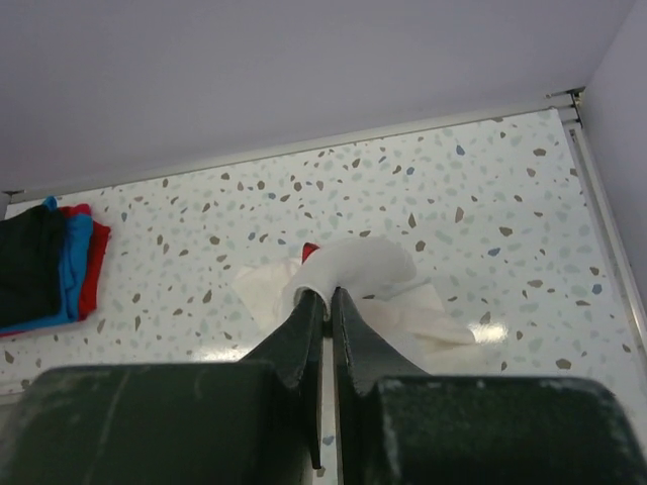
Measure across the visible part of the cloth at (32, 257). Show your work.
Actual size ≈ 18.3 cm
Opposite edges: (32, 208), (32, 318)
Size in the image = 318 − 208 = 110 px
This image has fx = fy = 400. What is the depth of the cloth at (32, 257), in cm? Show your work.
Depth = focal length × actual size ÷ size in the image = 400 × 18.3 ÷ 110 = 66.5 cm
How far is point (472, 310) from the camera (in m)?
0.58
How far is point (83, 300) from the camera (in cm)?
69.2
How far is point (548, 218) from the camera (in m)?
0.60
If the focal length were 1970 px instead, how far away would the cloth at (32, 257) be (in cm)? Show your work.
Depth = focal length × actual size ÷ size in the image = 1970 × 18.3 ÷ 110 = 327.7 cm
